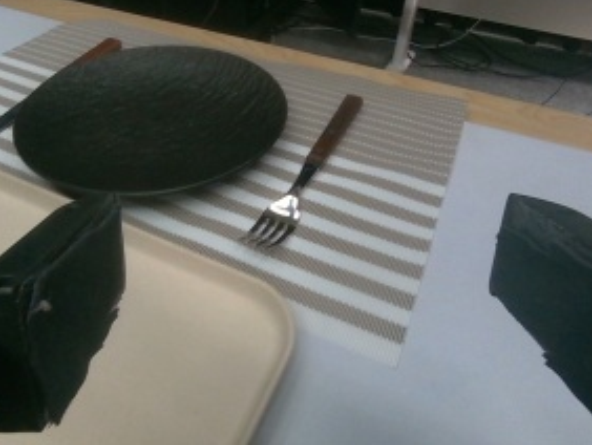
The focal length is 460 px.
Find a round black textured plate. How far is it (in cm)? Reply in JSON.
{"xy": [156, 118], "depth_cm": 37.4}
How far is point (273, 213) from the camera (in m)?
0.30
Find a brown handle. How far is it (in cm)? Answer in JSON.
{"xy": [349, 106], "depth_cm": 39.0}
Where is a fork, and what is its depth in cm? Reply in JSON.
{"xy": [273, 229], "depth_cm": 29.4}
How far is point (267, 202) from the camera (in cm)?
31.4
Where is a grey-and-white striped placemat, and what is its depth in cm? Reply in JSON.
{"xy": [345, 269], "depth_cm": 27.2}
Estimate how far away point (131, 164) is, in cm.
32.6
